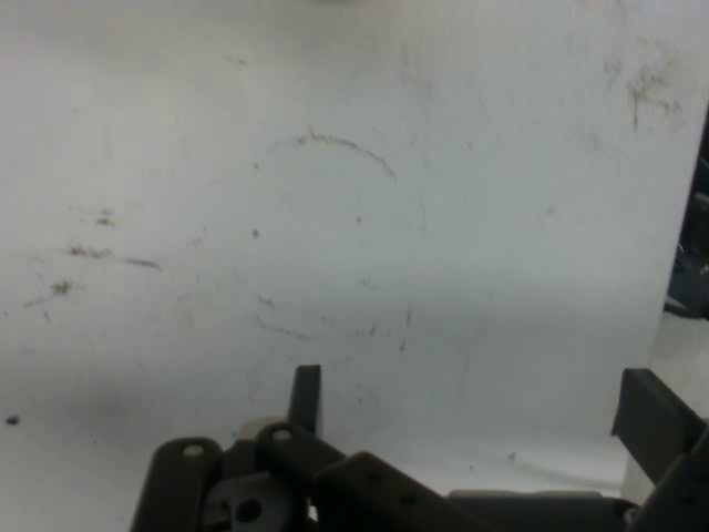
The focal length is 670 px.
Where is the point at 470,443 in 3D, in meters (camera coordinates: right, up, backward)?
(0.066, -0.103, -0.386)

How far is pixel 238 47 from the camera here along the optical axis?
324 millimetres

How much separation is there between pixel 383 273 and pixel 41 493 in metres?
0.231

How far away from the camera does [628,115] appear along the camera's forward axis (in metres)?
0.339

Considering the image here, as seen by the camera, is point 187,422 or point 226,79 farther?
point 187,422

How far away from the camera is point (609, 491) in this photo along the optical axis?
1.303 ft

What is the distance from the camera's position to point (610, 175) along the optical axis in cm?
34.7

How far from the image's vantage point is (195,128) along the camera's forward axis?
332 mm

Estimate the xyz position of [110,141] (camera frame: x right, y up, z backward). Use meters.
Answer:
(-0.121, 0.061, -0.332)

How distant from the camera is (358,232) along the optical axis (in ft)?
1.147

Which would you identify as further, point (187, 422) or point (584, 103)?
point (187, 422)

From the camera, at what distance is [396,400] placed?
376 mm

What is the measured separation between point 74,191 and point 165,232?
0.048m

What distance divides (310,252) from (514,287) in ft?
0.365

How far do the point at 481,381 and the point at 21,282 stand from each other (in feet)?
0.822

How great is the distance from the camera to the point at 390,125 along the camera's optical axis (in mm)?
336

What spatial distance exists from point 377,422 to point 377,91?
18.2 cm

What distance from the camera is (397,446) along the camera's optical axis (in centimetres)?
38.4

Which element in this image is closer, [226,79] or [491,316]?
[226,79]

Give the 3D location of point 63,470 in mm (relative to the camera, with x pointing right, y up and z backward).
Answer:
(-163, -115, -379)

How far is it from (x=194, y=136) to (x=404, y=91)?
0.350 feet
